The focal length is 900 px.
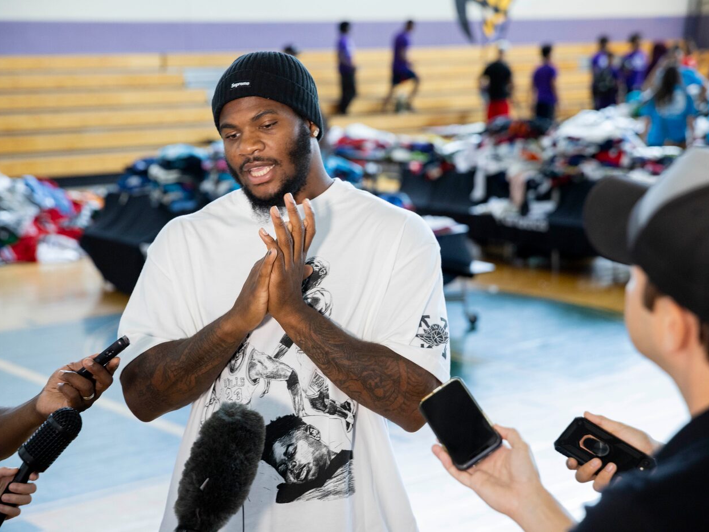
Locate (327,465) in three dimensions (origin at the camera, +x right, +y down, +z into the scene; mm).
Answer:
(-54, 403, 1816)

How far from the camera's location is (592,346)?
6134mm

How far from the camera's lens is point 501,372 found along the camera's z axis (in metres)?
5.62

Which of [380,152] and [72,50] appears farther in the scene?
[72,50]

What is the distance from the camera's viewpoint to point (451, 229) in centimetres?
673

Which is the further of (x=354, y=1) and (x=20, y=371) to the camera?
(x=354, y=1)

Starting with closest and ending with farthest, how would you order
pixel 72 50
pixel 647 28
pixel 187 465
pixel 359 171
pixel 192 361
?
pixel 187 465 → pixel 192 361 → pixel 359 171 → pixel 72 50 → pixel 647 28

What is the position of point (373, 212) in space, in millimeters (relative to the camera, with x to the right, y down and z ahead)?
(43, -118, 1983)

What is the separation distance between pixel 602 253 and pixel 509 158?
7.99 metres

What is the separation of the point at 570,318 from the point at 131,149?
9.54 metres

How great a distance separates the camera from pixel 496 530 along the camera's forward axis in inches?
143

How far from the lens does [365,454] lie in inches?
73.9

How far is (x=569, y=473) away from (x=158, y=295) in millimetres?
2759

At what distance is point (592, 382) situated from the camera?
5.36 m

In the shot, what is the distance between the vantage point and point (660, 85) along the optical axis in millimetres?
10893

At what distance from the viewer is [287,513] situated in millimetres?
1788

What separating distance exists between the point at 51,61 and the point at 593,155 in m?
10.1

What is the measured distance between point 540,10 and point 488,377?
18571 mm

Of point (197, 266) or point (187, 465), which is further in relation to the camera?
point (197, 266)

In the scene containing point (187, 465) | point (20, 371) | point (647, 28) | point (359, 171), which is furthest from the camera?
point (647, 28)

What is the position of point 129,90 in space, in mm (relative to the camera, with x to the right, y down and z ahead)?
(-3859, -3014, 15373)

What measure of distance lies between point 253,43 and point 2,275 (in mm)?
9783

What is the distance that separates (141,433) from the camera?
4697 mm
